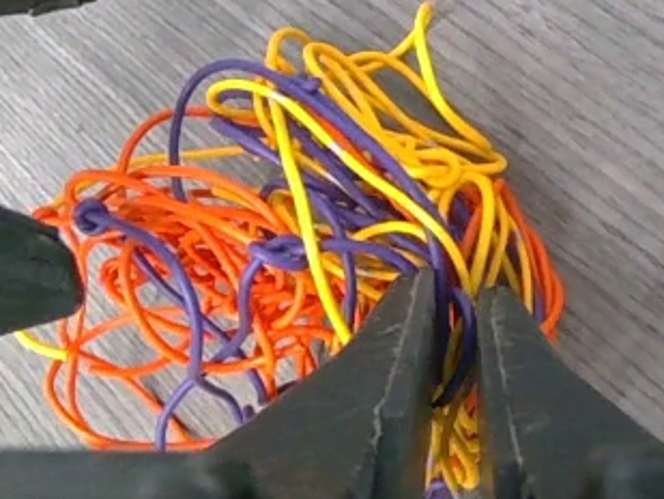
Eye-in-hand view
Of the two, the surface at (20, 29) and the surface at (194, 297), the farther is the surface at (20, 29).
In the real scene, the surface at (632, 190) and the surface at (39, 24) are separated by seven inches, point to point.
In camera coordinates, the surface at (237, 291) has a depth of seven inches.
Of the surface at (39, 24) and the surface at (632, 190), the camera is closer to the surface at (632, 190).
Looking through the camera, the surface at (24, 437) is about ten inches away.
The camera sees the surface at (9, 416) at a depth of ten inches.
